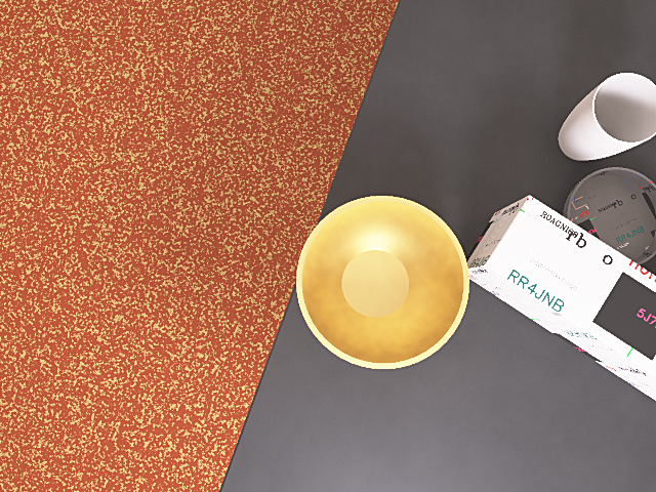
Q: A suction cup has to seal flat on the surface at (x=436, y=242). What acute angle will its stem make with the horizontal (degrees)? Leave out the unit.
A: 19
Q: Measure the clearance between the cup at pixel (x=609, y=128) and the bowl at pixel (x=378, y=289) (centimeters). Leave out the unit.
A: 13.5
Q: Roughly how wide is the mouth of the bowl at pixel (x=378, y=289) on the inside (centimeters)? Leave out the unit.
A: 12.5
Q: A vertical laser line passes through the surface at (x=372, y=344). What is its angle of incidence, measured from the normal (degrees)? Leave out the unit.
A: 57
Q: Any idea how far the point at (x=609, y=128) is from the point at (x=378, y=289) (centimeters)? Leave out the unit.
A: 25.1
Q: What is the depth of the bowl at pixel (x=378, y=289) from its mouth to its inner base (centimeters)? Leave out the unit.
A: 6.4
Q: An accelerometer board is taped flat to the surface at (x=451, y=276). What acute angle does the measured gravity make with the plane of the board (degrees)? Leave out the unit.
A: 16
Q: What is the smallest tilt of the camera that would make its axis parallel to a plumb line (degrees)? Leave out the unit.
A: 6
